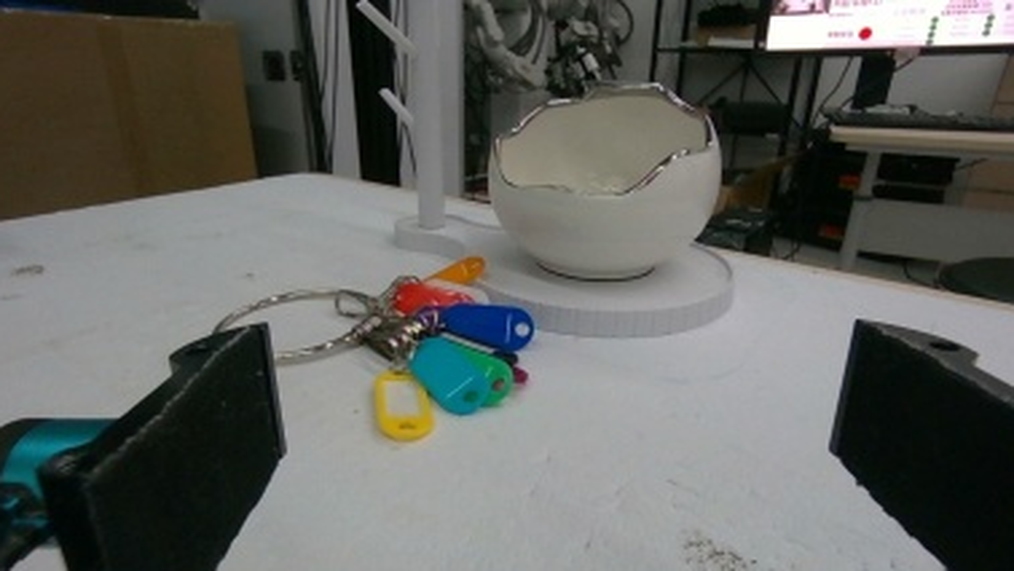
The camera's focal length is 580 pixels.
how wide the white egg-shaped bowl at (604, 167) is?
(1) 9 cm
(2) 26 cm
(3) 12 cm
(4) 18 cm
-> (3) 12 cm
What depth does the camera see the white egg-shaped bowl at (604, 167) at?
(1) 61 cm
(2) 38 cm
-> (2) 38 cm
